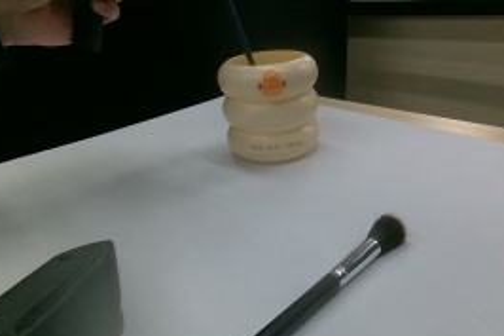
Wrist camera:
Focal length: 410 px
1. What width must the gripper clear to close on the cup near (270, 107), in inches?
3.8 inches
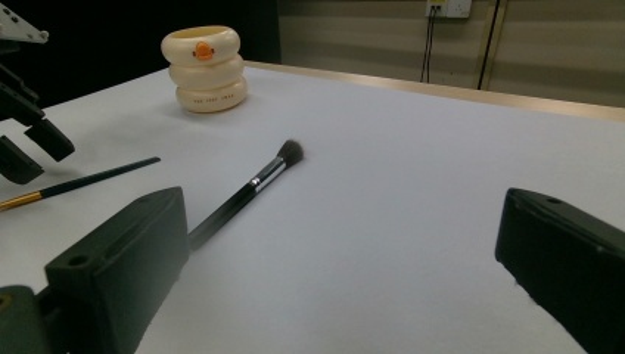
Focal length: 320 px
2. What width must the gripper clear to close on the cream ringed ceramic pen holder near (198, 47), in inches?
3.8 inches
